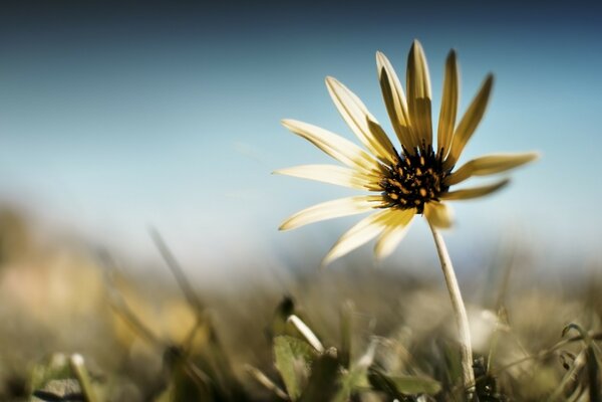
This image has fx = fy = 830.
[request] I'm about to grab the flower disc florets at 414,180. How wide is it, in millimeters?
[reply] I'd say 14 millimeters.
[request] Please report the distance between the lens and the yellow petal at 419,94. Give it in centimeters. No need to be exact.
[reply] About 17 centimeters.
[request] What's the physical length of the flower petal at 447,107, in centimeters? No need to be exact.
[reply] Roughly 2 centimeters.
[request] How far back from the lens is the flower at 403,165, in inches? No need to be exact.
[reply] That's 7 inches.
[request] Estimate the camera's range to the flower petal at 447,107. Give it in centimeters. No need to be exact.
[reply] It's roughly 16 centimeters from the lens.
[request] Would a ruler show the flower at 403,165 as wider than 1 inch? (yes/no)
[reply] Yes
